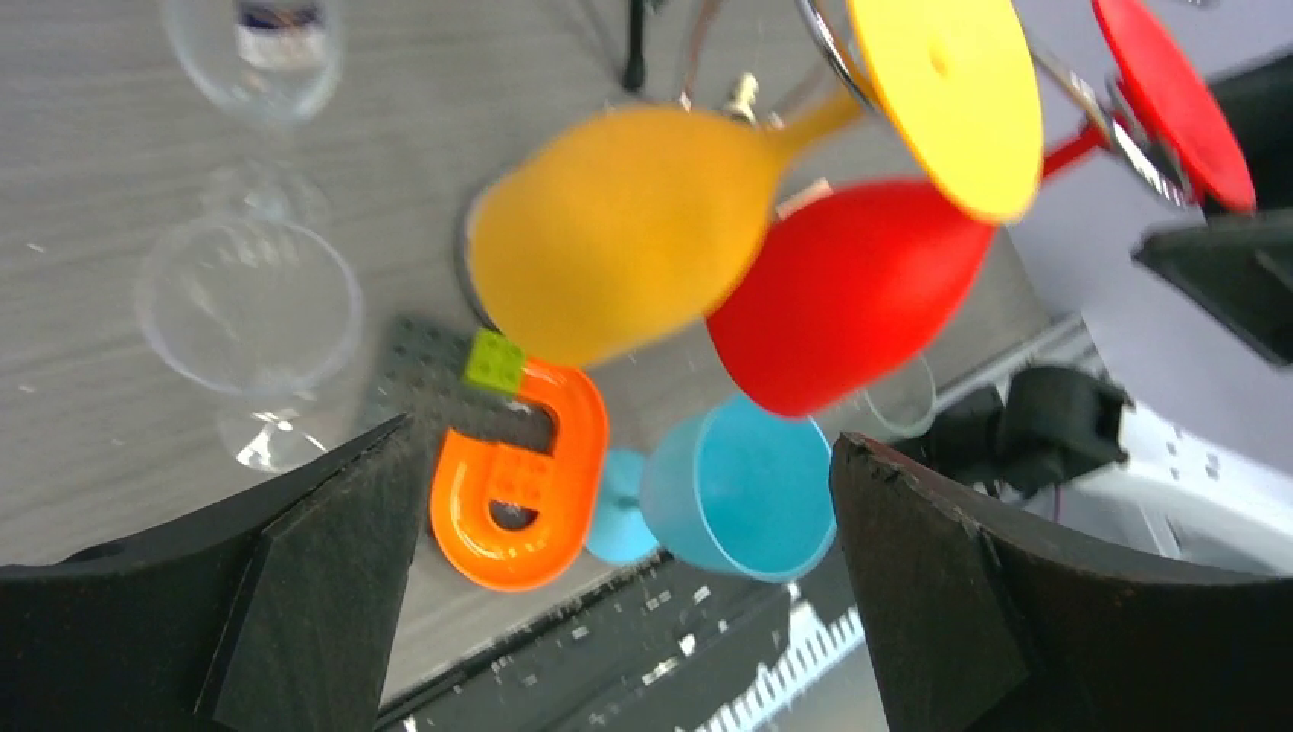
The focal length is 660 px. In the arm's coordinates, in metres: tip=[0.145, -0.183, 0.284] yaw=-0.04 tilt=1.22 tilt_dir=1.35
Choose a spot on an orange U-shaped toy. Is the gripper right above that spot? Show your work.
Orange U-shaped toy: pixel (510, 560)
Where the gripper would land: (426, 525)
Offset right in the picture ≈ 0.044 m
Offset up in the picture ≈ -0.019 m
Picture right, in the arm's axes = (cos(yaw), sin(yaw)) = (cos(-0.04), sin(-0.04)) = (0.999, -0.040)
Picture up, in the arm's axes = (-sin(yaw), cos(yaw)) = (0.040, 0.999)
Move = offset right × picture right + offset up × picture up = 0.044 × (0.999, -0.040) + (-0.019) × (0.040, 0.999) = (0.043, -0.021) m
Target = tip + move = (0.145, -0.183) + (0.043, -0.021) = (0.188, -0.204) m
Length of the move = √(0.043² + (-0.021)²) = 0.048 m
Lined up (within 0.02 m)? 0.048 ≥ 0.02, so no
